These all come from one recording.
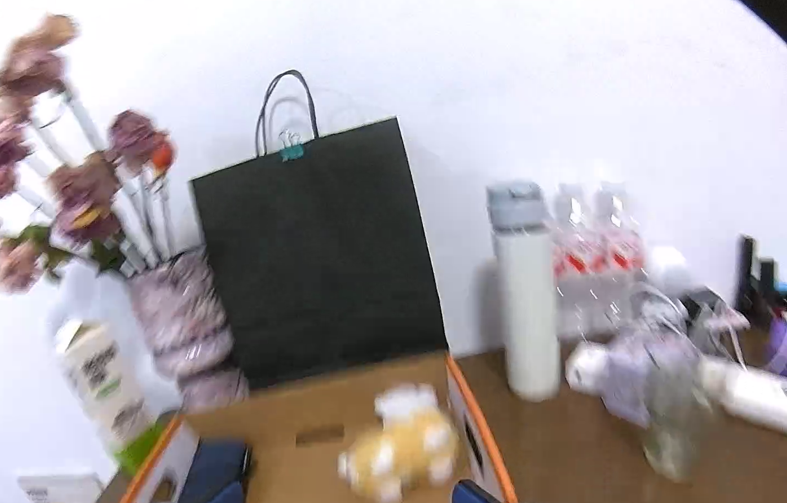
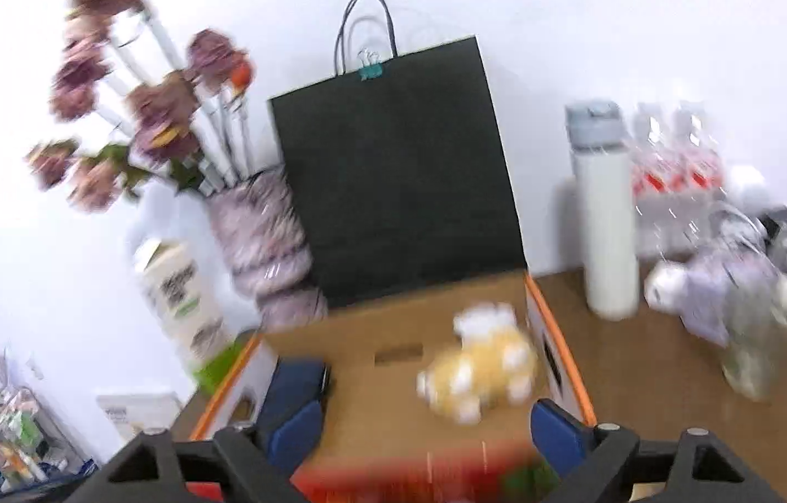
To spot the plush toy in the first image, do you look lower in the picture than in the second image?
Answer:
yes
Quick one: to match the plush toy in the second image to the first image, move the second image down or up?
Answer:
down
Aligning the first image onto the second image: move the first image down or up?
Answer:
up
